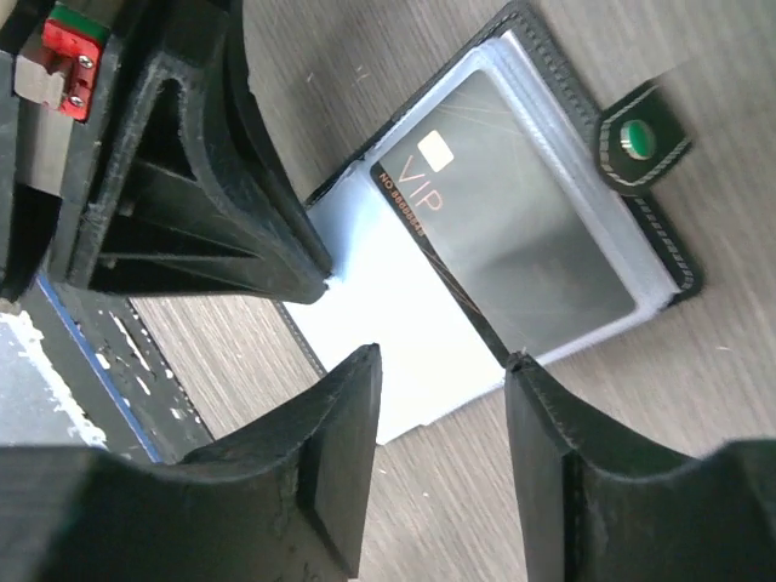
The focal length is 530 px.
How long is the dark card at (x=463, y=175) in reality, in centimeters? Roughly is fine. about 9 centimeters
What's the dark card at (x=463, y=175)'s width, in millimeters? about 51 millimeters
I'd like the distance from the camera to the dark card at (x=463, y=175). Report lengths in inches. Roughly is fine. about 7 inches
